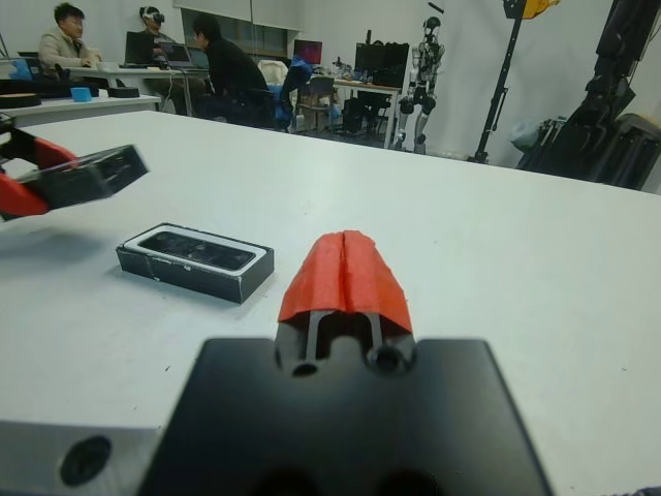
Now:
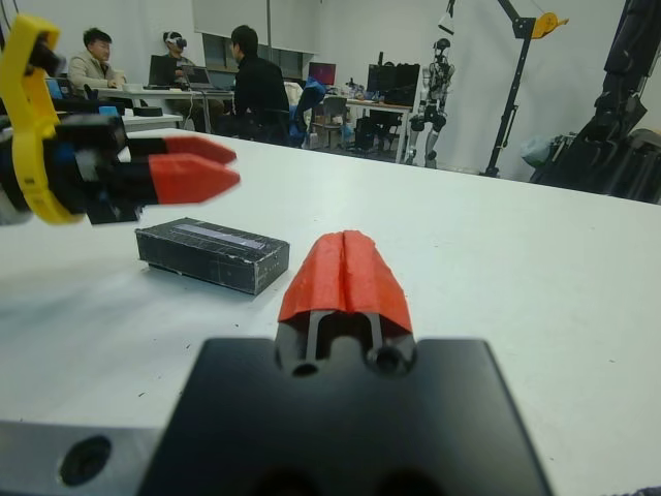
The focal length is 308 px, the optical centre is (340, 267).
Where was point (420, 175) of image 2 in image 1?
[411, 161]
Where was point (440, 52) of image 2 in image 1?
[430, 31]
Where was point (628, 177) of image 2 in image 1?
[614, 162]
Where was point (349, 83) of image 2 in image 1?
[336, 62]
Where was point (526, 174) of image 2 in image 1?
[514, 158]
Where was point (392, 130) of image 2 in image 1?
[381, 112]
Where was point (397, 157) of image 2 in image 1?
[385, 141]
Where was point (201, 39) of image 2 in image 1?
[180, 14]
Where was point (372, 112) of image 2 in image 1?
[360, 93]
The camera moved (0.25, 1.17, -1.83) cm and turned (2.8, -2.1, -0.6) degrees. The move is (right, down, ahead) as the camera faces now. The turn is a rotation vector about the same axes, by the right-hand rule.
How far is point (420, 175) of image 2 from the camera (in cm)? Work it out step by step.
Same point in image 1: (411, 161)
Lens distortion: small
Corrected for the turn = (411, 161) rotated by (-2.8, 2.1, 0.6) degrees = (423, 177)
Shift in x = 423 - 420 = 3 px, too small to triangulate
Estimated depth ≈ 59.1 cm
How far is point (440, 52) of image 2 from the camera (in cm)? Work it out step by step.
Same point in image 1: (430, 31)
Lens distortion: small
Corrected for the turn = (430, 31) rotated by (-2.8, 2.1, 0.6) degrees = (441, 53)
Shift in x = 441 - 440 = 1 px, too small to triangulate
Estimated depth ≈ 215.3 cm
